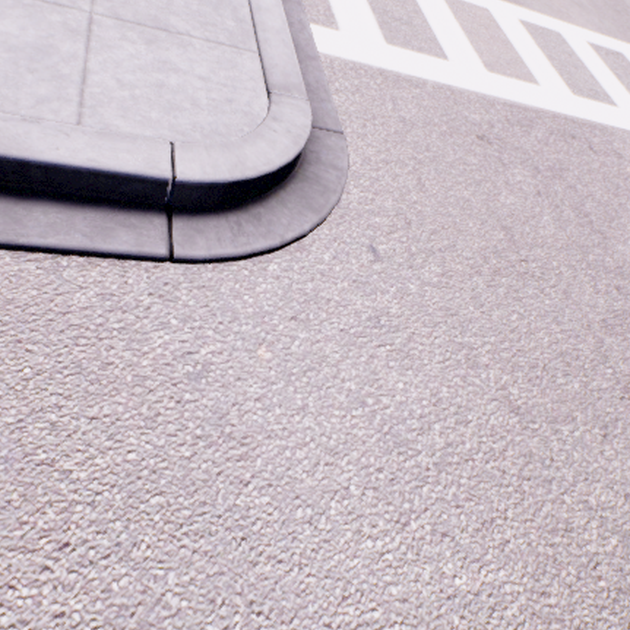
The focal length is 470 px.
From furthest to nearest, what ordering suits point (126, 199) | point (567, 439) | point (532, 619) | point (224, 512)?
point (567, 439), point (126, 199), point (532, 619), point (224, 512)

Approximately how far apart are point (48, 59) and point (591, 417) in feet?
13.9

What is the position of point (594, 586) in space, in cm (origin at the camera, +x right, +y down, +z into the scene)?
(148, 146, 258)

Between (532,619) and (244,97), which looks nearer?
(532,619)

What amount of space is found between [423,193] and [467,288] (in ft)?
3.17

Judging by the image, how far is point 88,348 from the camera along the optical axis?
2238 mm

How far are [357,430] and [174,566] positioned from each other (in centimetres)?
114

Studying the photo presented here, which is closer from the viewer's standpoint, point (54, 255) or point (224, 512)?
point (224, 512)

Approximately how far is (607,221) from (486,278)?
6.80 feet

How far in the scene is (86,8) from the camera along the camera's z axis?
3293 millimetres

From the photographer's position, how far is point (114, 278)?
8.22 feet

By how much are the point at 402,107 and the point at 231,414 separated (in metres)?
3.67

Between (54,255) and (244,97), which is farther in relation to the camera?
(244,97)

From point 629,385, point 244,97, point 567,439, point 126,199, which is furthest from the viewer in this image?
point 629,385

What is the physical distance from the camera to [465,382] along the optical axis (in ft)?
9.98

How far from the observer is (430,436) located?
8.91ft

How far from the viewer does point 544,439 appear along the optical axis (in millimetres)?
3024

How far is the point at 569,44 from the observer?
7.58 metres

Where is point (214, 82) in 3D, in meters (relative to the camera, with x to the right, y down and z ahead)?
(-0.73, -1.66, 3.35)

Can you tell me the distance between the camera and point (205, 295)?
2.66 meters

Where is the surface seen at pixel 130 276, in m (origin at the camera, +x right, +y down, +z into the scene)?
(-1.03, -0.21, 2.55)

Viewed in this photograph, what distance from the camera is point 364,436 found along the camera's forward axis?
2556mm

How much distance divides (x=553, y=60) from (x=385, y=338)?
611 cm
